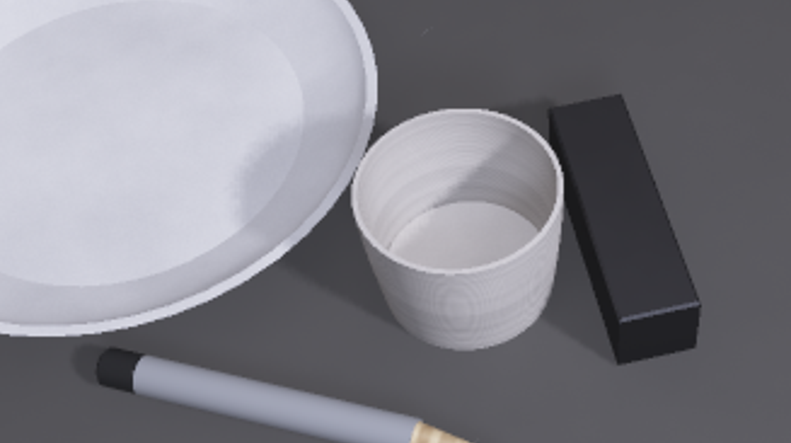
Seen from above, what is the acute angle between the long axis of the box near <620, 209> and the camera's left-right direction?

80°

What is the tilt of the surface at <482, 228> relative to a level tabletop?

0°

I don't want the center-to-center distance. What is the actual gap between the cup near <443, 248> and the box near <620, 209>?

0.7 cm

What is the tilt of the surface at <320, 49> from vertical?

65°

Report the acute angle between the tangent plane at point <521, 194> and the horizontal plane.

84°

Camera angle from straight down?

38°

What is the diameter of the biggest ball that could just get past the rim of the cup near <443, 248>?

5.4 cm

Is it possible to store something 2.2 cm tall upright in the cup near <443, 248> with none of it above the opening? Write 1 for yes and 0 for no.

1

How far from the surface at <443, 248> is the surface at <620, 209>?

5.4 cm

